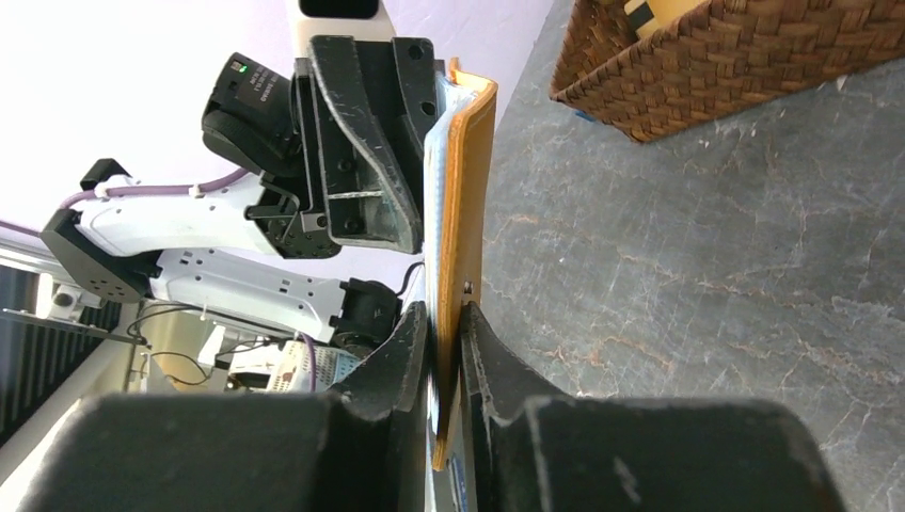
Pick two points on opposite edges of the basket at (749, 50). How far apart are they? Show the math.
Actual size ≈ 17.2 cm
Edge pixels: (555, 70), (856, 70)
Size in the image = 856 - 555 = 301 px
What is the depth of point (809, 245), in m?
0.20
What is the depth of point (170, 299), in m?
0.49
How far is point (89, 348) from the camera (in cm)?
397.9
